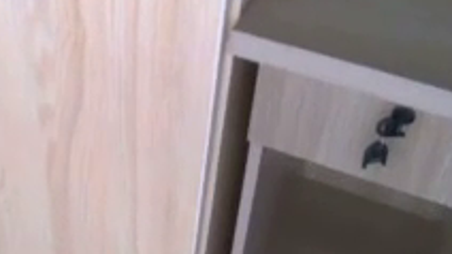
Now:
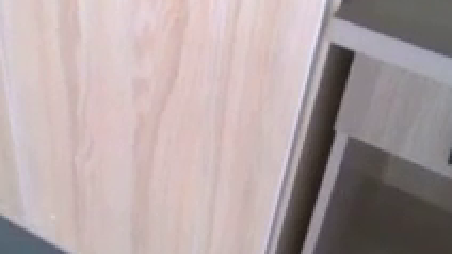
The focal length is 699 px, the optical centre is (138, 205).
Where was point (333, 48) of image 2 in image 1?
[237, 60]
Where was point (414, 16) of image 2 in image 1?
[314, 22]
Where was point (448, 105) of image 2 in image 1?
[356, 110]
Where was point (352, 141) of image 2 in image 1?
[267, 152]
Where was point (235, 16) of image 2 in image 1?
[134, 35]
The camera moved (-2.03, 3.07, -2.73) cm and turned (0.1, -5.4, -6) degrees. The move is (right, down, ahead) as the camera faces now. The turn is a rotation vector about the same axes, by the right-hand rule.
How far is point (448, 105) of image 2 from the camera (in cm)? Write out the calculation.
Match in image 1: (356, 110)
Lens distortion: small
With the camera's turn undone = (356, 110) rotated by (-0.1, 5.4, 6) degrees = (440, 136)
Parallax in y = 136 - 105 = 31 px
Pixels from centre = 136 - 205 = -69 px
Depth = (focal length · move down - pixels from centre · move ahead) / parallax = (699 · 3.07 - (-69) · (-2.73)) / 31 = (2145.93 - 188.37) / 31 = 1957.56 / 31 = 63.1 cm
